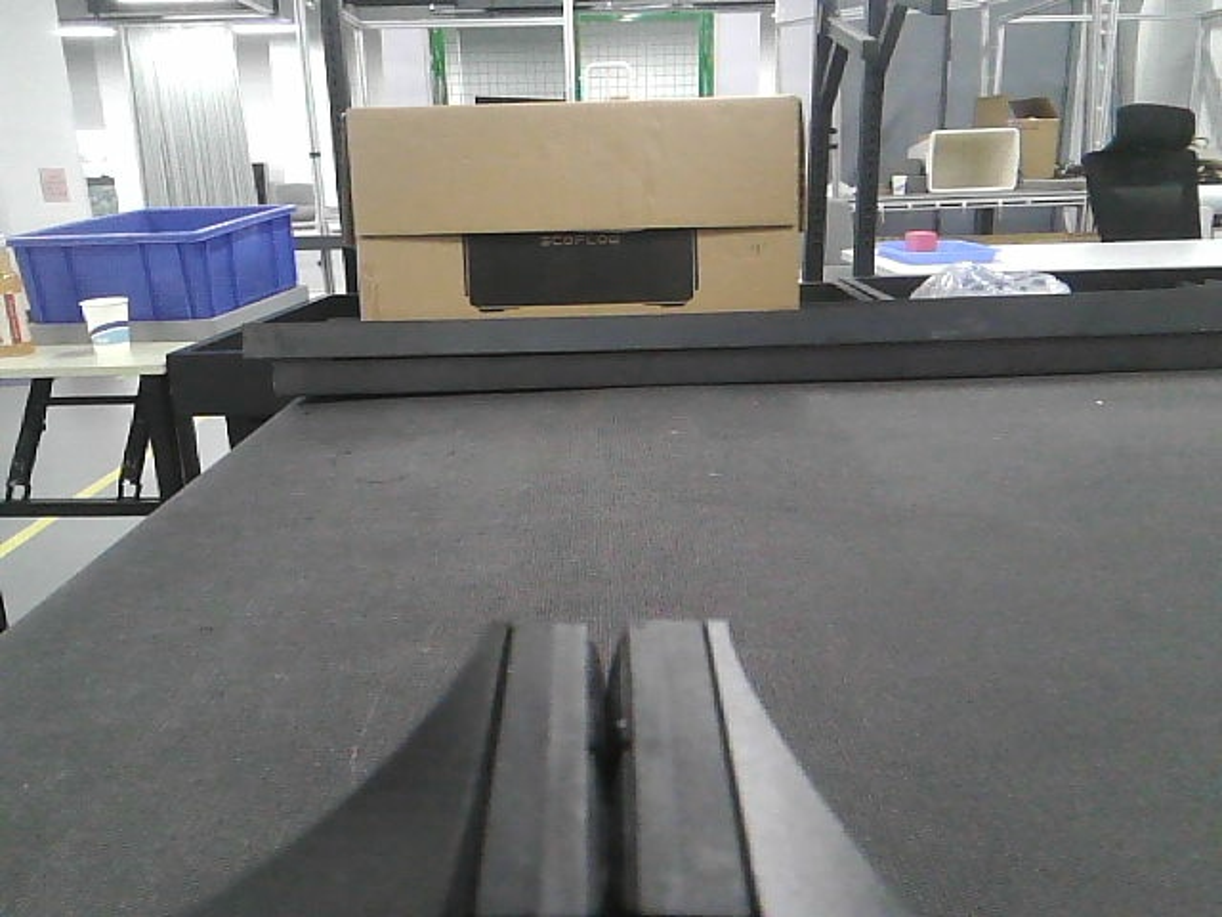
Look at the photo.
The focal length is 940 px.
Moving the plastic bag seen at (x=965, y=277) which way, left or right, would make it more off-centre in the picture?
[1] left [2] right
[2] right
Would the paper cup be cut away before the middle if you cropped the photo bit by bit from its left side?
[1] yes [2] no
[1] yes
